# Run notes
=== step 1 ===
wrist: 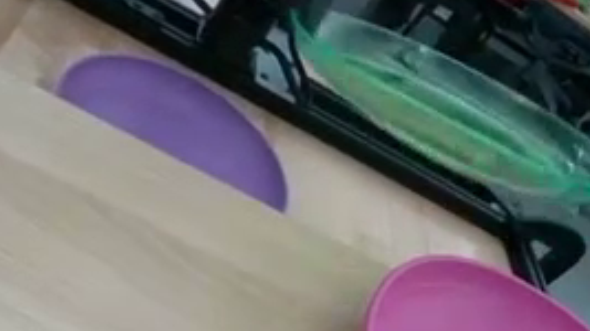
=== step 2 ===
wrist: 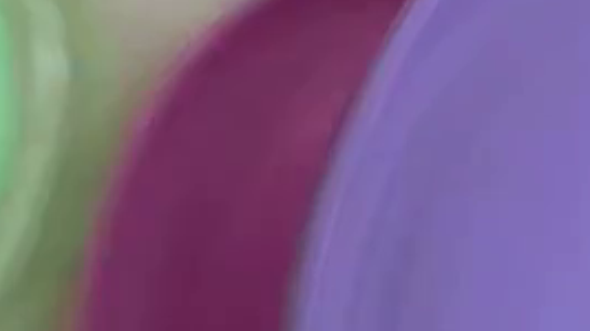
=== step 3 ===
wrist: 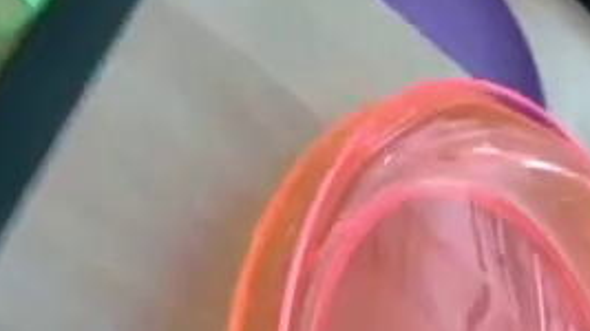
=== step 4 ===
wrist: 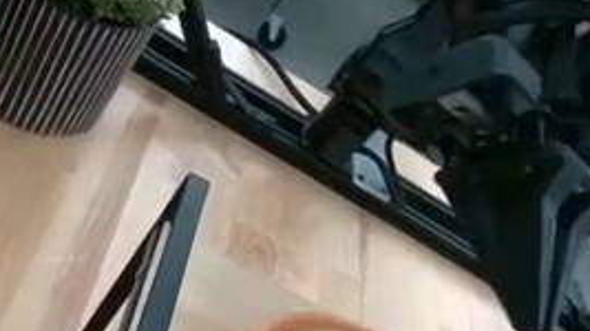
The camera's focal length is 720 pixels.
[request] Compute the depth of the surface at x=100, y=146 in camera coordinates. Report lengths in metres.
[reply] 0.57
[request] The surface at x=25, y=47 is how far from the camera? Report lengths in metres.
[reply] 0.49
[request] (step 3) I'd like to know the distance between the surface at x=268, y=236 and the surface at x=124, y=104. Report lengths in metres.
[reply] 0.04
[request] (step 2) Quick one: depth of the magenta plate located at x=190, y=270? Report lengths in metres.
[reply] 0.15
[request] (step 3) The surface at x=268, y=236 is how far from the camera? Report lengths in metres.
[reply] 0.13
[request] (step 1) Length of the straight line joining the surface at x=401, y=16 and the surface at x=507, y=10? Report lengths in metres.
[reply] 0.45
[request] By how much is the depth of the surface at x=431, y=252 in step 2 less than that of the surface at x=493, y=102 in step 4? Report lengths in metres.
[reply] 0.19
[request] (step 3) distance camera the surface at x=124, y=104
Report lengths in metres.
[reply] 0.12
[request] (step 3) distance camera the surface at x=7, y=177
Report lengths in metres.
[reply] 0.08
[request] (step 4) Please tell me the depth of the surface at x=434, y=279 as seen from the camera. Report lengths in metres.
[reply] 0.74
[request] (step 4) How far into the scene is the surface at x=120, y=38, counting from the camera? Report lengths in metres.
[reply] 0.51
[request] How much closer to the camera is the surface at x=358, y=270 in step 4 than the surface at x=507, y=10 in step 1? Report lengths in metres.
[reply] 2.35
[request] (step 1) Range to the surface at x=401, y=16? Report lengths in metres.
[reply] 2.87
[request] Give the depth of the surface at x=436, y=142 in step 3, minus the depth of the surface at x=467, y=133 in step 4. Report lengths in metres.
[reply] -0.16
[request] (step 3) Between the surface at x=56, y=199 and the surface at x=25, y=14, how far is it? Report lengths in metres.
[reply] 0.20
